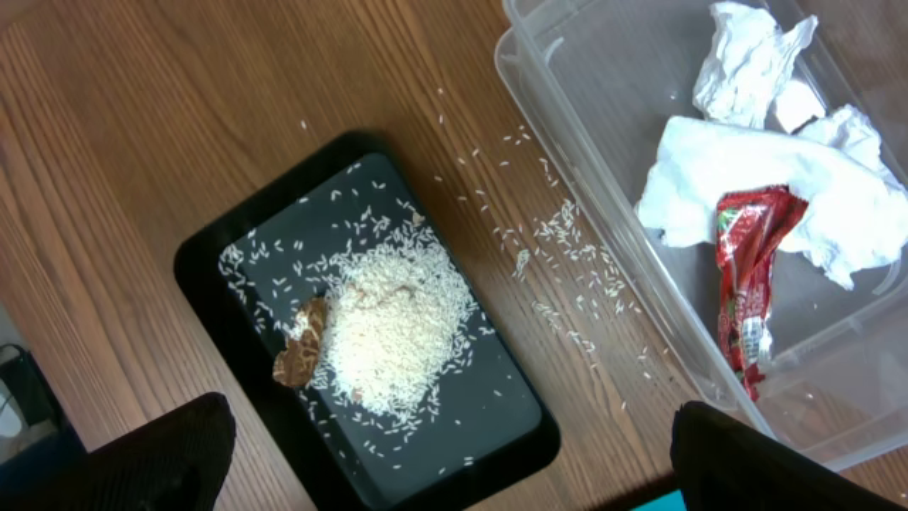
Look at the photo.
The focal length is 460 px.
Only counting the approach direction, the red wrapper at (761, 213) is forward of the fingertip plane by 0.208 metres.
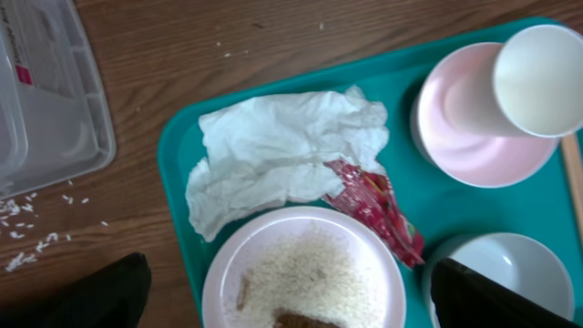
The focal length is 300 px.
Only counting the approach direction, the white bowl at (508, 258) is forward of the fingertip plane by 0.143 metres.
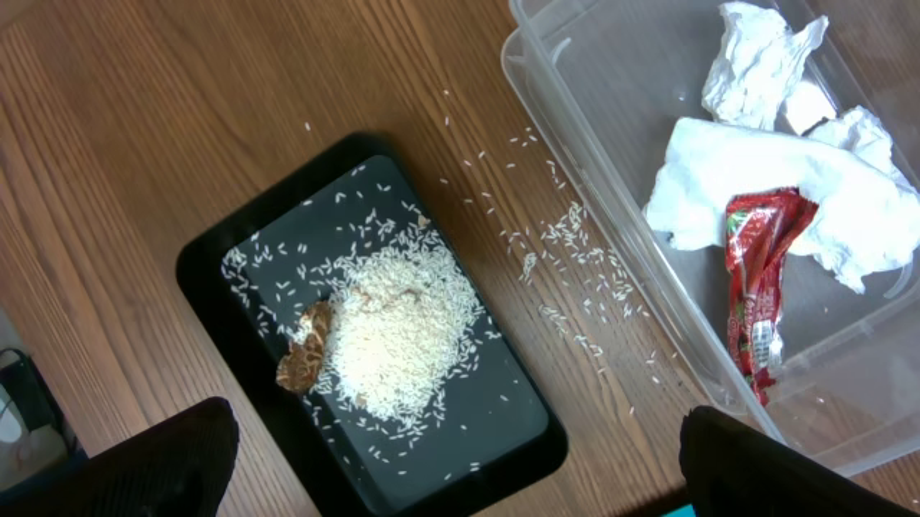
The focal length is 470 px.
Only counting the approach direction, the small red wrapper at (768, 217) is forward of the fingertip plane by 0.207 metres.
